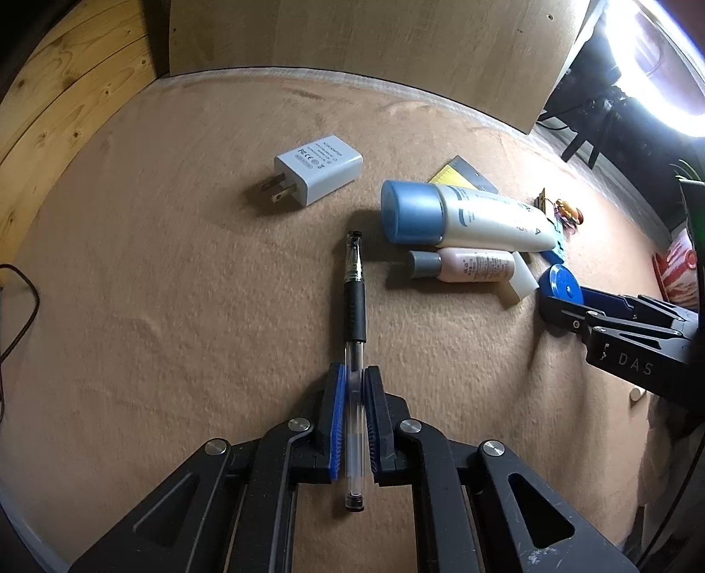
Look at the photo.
Q: Would the pink bottle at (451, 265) be too wide to fit between fingers spread 0.83 centimeters apart?
(A) Yes
(B) No
A: A
Q: How do I get the pen at (353, 289) to the location of the white lotion tube at (419, 213)? Answer in camera directions: left/right, up/down, forward/back.
(A) 3.6 centimeters right, 4.2 centimeters down, 0.3 centimeters forward
(B) 3.6 centimeters left, 4.2 centimeters up, 0.3 centimeters forward
(C) 3.6 centimeters left, 4.2 centimeters down, 0.3 centimeters forward
(D) 3.6 centimeters right, 4.2 centimeters up, 0.3 centimeters forward
A: D
